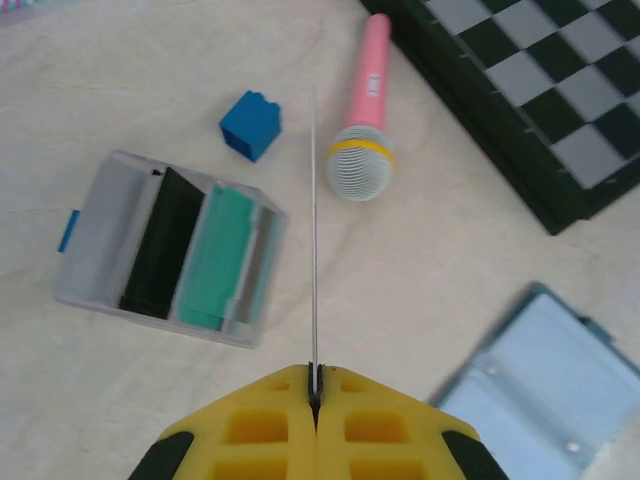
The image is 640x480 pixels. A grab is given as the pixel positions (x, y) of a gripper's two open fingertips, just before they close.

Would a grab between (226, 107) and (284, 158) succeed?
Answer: Yes

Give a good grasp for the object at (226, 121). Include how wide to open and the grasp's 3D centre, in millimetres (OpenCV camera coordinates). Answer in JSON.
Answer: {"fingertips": [[219, 113], [288, 152]], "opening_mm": 68, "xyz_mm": [-50, -89, 324]}

